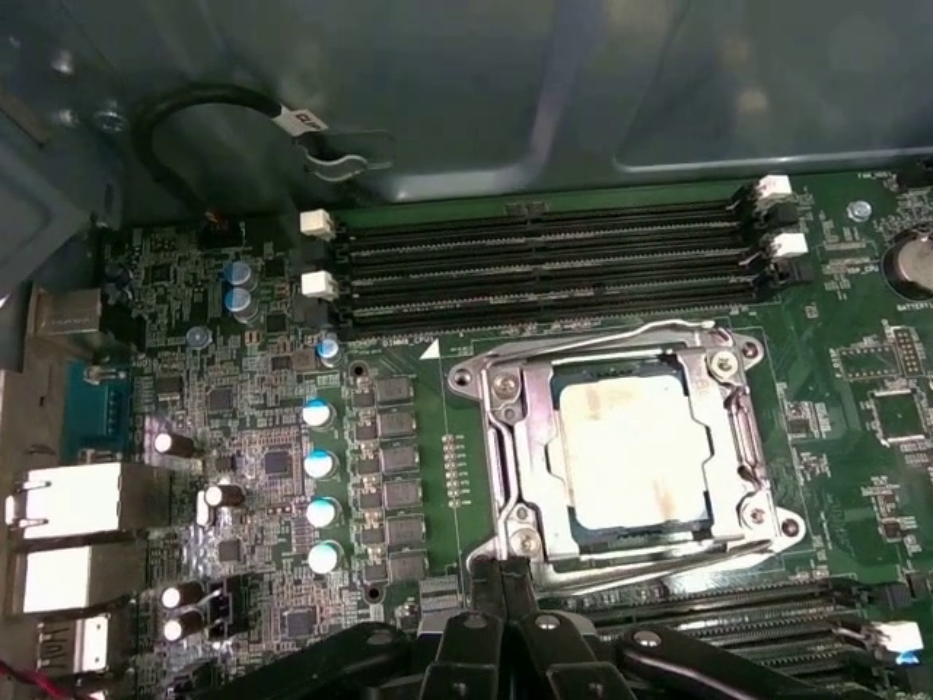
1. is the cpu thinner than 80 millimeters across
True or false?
true
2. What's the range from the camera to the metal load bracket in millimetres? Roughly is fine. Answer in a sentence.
Its depth is about 176 millimeters.
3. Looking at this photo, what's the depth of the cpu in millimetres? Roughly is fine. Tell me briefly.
Somewhere near 173 millimeters.
